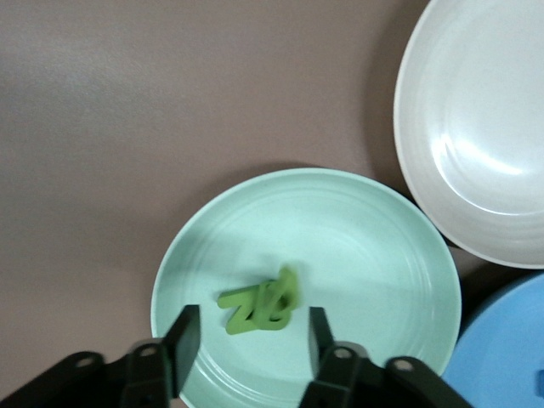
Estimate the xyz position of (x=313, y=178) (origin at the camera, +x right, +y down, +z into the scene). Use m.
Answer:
(0.023, -0.017, 0.198)

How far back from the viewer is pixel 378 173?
0.218 meters

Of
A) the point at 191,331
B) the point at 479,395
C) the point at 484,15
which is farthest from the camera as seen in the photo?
the point at 479,395

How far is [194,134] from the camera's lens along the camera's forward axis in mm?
211

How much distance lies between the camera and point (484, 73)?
20.2 centimetres

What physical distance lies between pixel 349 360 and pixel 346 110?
0.152m

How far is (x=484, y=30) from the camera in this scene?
196 mm

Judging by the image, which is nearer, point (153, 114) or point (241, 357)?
point (153, 114)

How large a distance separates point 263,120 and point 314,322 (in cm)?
12.8

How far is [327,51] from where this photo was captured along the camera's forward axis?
0.202 metres

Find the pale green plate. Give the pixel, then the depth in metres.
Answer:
(374, 256), 0.222 metres

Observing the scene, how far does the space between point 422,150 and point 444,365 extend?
0.463 ft

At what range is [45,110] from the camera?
205 millimetres

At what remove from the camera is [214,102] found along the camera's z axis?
20.7cm

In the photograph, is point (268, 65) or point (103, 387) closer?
point (103, 387)

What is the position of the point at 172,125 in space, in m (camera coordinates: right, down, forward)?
(-0.065, -0.052, 0.209)

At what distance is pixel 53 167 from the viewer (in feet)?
0.696

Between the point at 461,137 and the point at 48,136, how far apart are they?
0.265 metres
